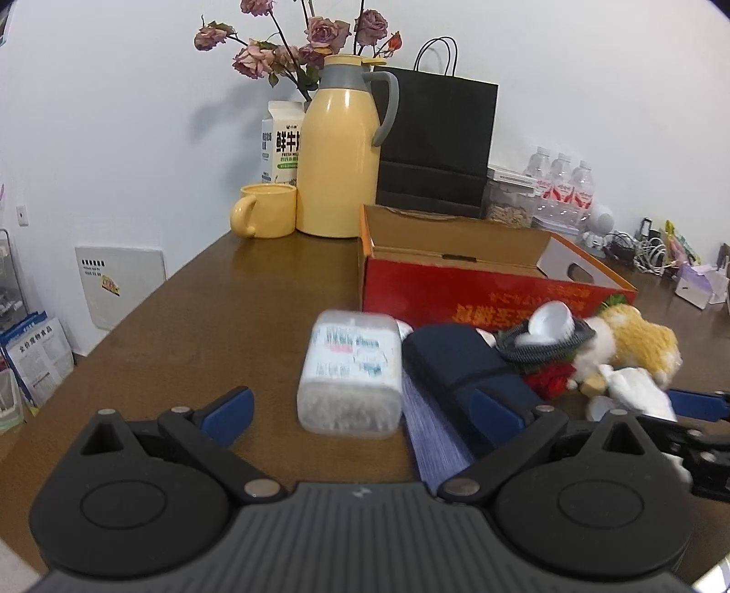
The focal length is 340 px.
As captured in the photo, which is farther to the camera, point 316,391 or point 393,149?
point 393,149

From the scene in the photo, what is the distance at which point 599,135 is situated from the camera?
642mm

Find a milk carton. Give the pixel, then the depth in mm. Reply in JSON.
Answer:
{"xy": [278, 142], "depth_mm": 558}

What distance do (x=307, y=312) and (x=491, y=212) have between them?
49.0cm

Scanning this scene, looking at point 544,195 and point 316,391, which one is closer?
point 316,391

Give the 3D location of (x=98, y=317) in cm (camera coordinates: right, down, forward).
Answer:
(-98.1, 4.8, 98.5)

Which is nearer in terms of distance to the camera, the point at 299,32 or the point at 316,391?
the point at 316,391

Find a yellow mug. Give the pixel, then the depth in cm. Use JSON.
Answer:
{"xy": [267, 209], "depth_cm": 51.0}

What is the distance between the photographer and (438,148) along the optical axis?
614 mm

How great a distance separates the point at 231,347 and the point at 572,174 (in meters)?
0.840

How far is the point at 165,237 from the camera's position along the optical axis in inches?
33.27

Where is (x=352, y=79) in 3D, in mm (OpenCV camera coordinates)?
(-17, -359, 458)

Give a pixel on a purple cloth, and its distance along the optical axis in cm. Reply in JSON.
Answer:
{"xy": [433, 438], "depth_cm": 20.1}

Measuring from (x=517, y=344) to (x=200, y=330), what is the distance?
0.915ft

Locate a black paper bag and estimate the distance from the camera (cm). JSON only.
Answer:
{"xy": [437, 145], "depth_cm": 61.2}

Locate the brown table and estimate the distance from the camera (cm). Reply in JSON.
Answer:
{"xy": [228, 310], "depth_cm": 32.9}

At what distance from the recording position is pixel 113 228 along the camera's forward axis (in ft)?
2.741

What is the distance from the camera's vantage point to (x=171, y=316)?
1.013 feet

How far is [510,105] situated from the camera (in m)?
0.645

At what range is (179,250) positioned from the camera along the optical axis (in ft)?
2.825

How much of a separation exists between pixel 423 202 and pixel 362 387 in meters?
0.545

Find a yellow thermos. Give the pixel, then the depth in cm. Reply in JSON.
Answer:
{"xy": [340, 155], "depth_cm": 49.5}

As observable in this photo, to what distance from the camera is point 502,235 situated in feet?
1.669
